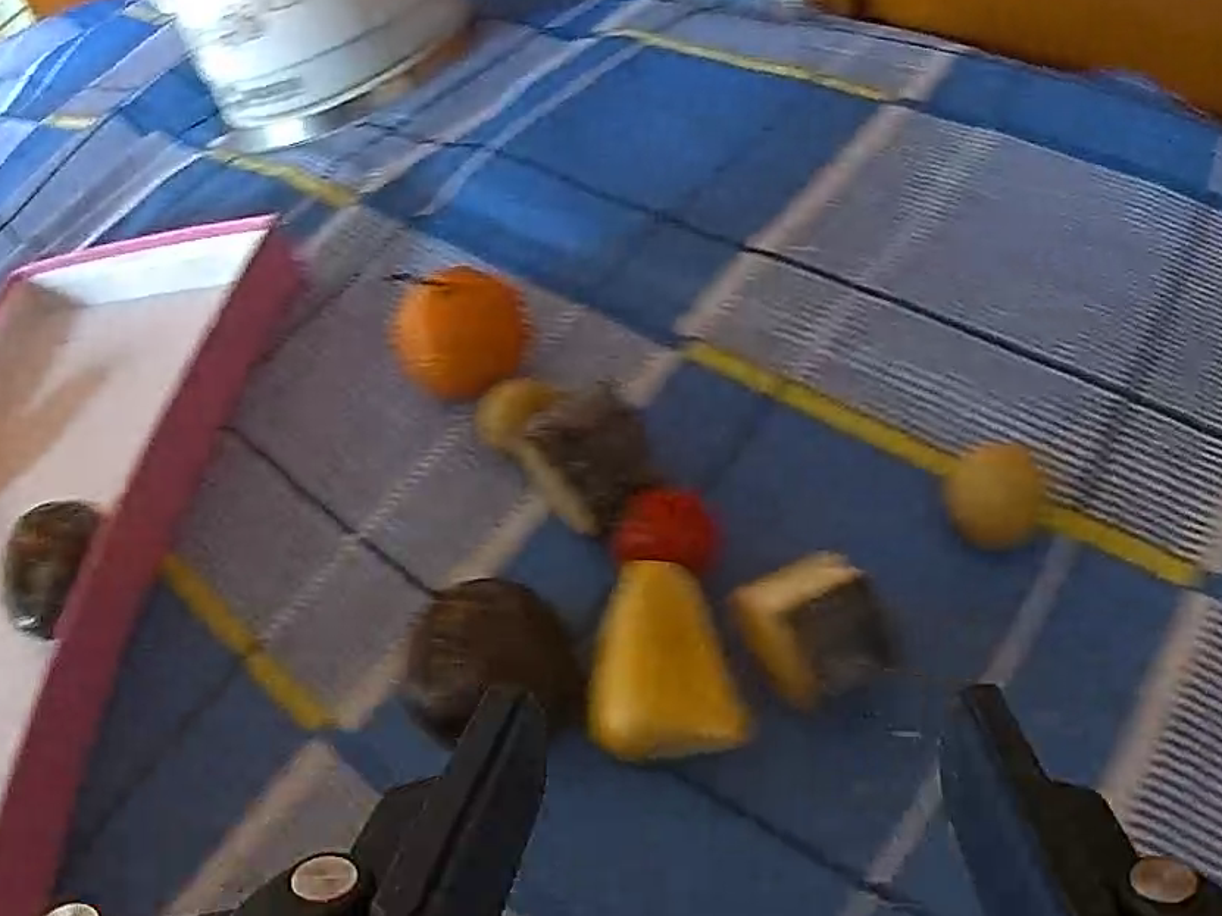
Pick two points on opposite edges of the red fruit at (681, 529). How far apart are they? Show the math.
True size ≈ 2.5 cm
Opposite edges: (619, 521), (717, 535)
Apparent size = √((717 - 619)² + (535 - 521)²) = 99 px
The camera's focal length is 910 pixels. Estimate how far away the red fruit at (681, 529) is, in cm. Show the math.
Distance = focal length × true size / apparent size = 910 × 2.5 / 99 = 23.0 cm
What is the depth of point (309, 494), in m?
0.264
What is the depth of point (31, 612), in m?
0.220
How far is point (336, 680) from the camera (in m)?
0.225
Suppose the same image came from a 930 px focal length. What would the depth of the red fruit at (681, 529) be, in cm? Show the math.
Distance = focal length × true size / apparent size = 930 × 2.5 / 99 = 23.5 cm
